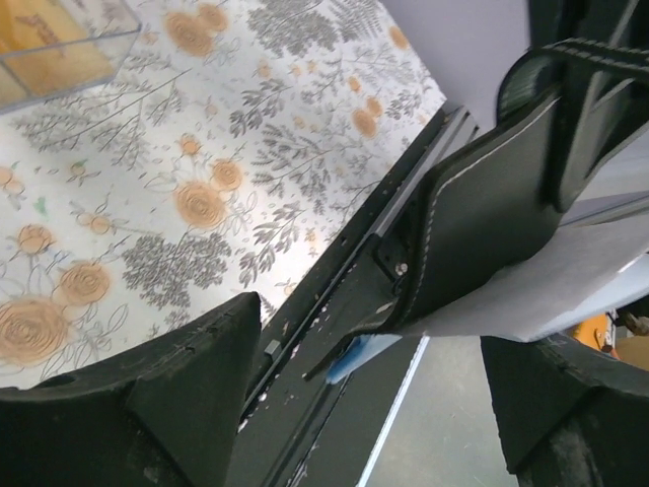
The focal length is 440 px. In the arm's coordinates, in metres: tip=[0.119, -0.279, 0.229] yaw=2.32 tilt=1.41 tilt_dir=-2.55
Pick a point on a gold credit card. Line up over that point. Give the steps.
Gold credit card: at (19, 25)
Going straight down, the gripper lands at: (365, 303)
Offset right in the picture ~ -0.140 m
Offset up in the picture ~ 0.219 m
Picture right, in the arm's axes = (cos(yaw), sin(yaw)) = (cos(2.32), sin(2.32)) = (-0.681, 0.732)
Picture up, in the arm's axes = (-sin(yaw), cos(yaw)) = (-0.732, -0.681)
Move = offset right * picture right + offset up * picture up = -0.140 * (-0.681, 0.732) + 0.219 * (-0.732, -0.681) = (-0.065, -0.252) m
Goal = tip + move = (0.119, -0.279) + (-0.065, -0.252) = (0.054, -0.531) m
Distance to move = sqrt((-0.065)**2 + (-0.252)**2) = 0.260 m
Lined up before moving (within 0.02 m)? 0.260 >= 0.02, so no
